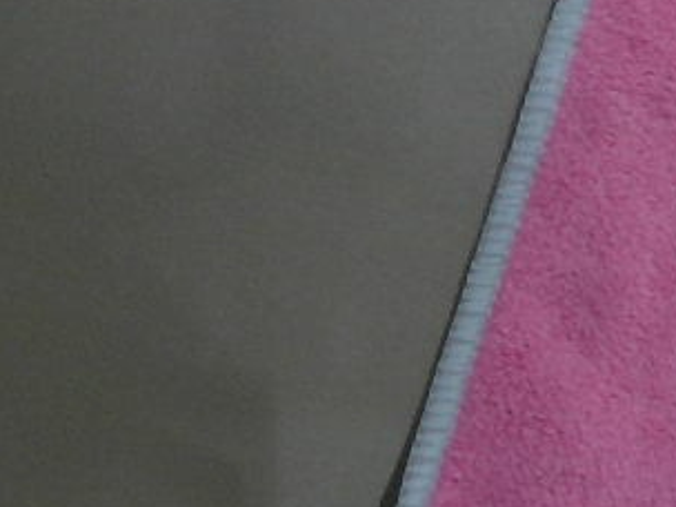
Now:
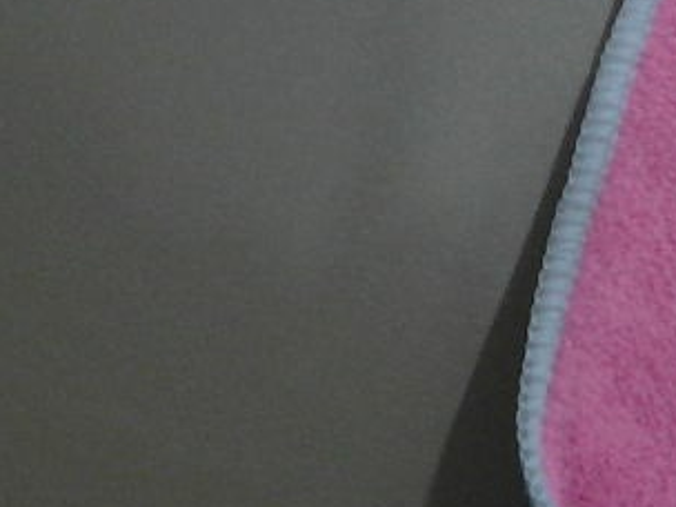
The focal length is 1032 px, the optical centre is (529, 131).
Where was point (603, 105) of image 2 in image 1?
[546, 79]
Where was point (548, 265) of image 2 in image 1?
[491, 218]
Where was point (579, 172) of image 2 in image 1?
[522, 138]
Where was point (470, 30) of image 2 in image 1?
[427, 14]
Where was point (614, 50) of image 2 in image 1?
[555, 30]
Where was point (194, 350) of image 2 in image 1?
[194, 295]
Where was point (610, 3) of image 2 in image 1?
out of view
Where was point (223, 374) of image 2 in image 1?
[219, 316]
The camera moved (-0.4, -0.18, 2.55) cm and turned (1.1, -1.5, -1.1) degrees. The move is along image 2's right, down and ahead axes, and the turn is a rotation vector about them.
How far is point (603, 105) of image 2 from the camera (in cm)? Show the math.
In image 1: (546, 79)
Lens distortion: small
Corrected for the turn = (546, 79) rotated by (-1.1, 1.5, 1.1) degrees = (574, 99)
Parallax in x = 574 - 603 = -29 px
Pixels from centre = 574 - 529 = 45 px
Depth = (focal length * move right - pixels from centre * move ahead) / parallax = (1032 * (-0.4) - 45 * 2.55) / (-29) = (-412.8 - 114.75) / (-29) = -527.55 / (-29) = 18.2 cm
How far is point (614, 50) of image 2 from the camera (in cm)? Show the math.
In image 1: (555, 30)
Lens distortion: small
Corrected for the turn = (555, 30) rotated by (-1.1, 1.5, 1.1) degrees = (584, 51)
Parallax in x = 584 - 614 = -30 px
Pixels from centre = 584 - 529 = 55 px
Depth = (focal length * move right - pixels from centre * move ahead) / parallax = (1032 * (-0.4) - 55 * 2.55) / (-30) = (-412.8 - 140.25) / (-30) = -553.05 / (-30) = 18.4 cm
